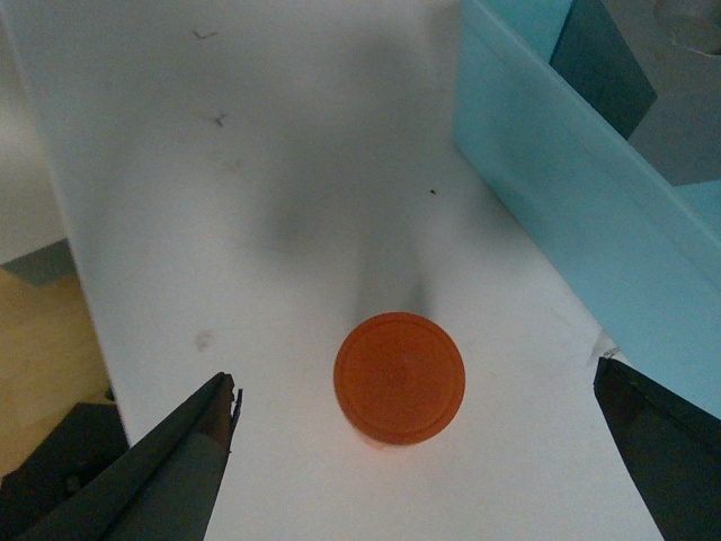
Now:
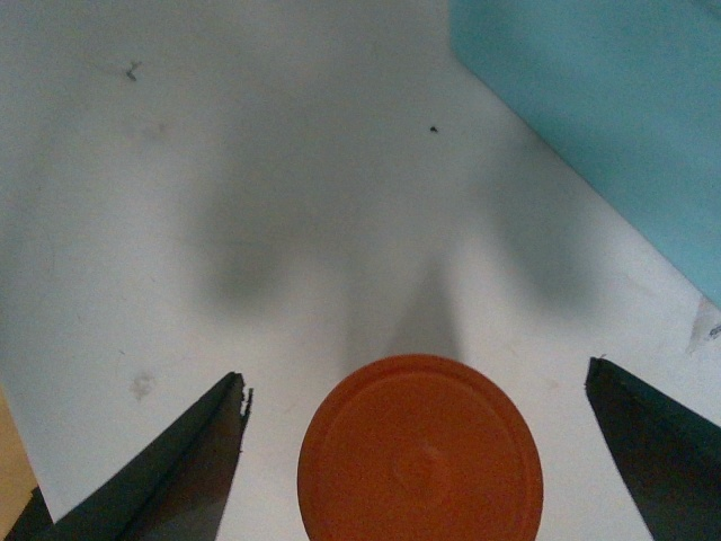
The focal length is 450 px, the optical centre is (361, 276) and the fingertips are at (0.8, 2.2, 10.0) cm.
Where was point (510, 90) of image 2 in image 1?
[490, 174]
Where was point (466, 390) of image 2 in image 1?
[431, 335]
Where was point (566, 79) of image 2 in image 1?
[523, 175]
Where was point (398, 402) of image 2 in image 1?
[394, 335]
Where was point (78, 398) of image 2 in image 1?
[154, 344]
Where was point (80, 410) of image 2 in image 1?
[155, 353]
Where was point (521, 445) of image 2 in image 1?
[455, 365]
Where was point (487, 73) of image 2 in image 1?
[475, 160]
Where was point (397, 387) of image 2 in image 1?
[394, 328]
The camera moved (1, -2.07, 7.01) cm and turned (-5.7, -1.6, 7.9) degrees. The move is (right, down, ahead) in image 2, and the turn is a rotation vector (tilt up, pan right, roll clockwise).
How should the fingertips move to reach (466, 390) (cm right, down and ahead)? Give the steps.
Same point in image 1: (431, 335)
Lens distortion: small
With the camera's turn undone = (431, 335) rotated by (5.7, 1.6, -7.9) degrees = (448, 279)
Parallax in y = 279 - 390 = -111 px
Pixels from centre = 279 - 276 = 3 px
Depth = (focal length * move down - pixels from centre * move ahead) / parallax = (450 * (-2.07) - 3 * 7.01) / (-111) = (-931.5 - 21.03) / (-111) = -952.53 / (-111) = 8.6 cm
Right of the camera = (x - centre x) * depth / focal length = (466 - 361) * 8.6 / 450 = 2.0 cm
Down from the camera = (y - centre y) * depth / focal length = (390 - 276) * 8.6 / 450 = 2.2 cm
From the fingertips = (right, down, depth) - fingertips = (2.0, 2.2, 8.6) - (0.8, 2.2, 10.0) = (1.2, 0.0, -1.4) cm
Would closing now pinch that exact spot? yes
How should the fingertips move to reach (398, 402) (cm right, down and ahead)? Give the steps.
Same point in image 1: (394, 335)
Lens distortion: small
With the camera's turn undone = (394, 335) rotated by (5.7, 1.6, -7.9) degrees = (411, 284)
Parallax in y = 284 - 402 = -118 px
Pixels from centre = 284 - 276 = 8 px
Depth = (focal length * move down - pixels from centre * move ahead) / parallax = (450 * (-2.07) - 8 * 7.01) / (-118) = (-931.5 - 56.08) / (-118) = -987.58 / (-118) = 8.4 cm
Right of the camera = (x - centre x) * depth / focal length = (398 - 361) * 8.4 / 450 = 0.7 cm
Down from the camera = (y - centre y) * depth / focal length = (402 - 276) * 8.4 / 450 = 2.4 cm
From the fingertips = (right, down, depth) - fingertips = (0.7, 2.4, 8.4) - (0.8, 2.2, 10.0) = (-0.1, 0.2, -1.6) cm
Would closing now pinch that exact spot? yes
